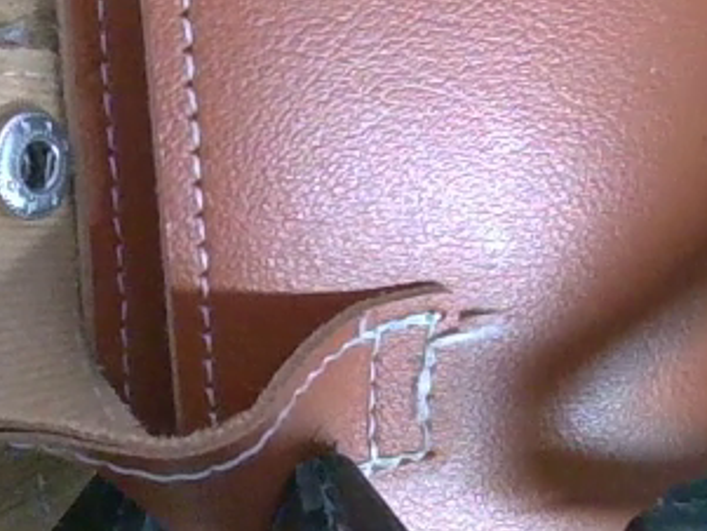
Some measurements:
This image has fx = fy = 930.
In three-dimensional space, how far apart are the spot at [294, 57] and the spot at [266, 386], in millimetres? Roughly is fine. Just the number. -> 30
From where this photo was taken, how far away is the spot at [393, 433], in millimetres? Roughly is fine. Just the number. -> 95
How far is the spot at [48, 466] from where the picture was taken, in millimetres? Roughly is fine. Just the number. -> 94
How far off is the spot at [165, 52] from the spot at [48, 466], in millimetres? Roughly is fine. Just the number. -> 46
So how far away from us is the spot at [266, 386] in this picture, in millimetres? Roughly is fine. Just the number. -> 86
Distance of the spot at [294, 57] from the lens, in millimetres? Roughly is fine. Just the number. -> 78
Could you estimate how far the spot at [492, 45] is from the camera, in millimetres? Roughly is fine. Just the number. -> 86
